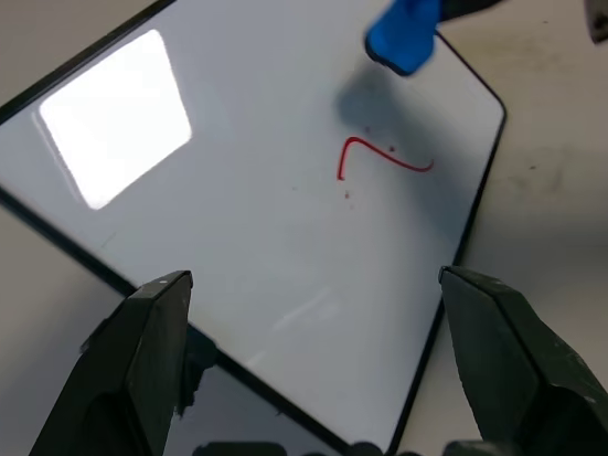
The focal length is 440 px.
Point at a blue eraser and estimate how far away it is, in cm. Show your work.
Position in the image: (400, 39)
Edge pixels: (371, 27), (432, 40)
Apparent size = √((432 − 371)² + (40 − 27)²) = 62 px
Physical size ≈ 3.4 cm
Distance = focal length × physical size / apparent size = 440 × 3.4 / 62 = 24.1 cm
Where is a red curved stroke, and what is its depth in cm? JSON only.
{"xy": [351, 140], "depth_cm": 24.5}
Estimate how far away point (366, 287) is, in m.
0.217
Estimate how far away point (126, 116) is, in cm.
18.0
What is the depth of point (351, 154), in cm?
24.2
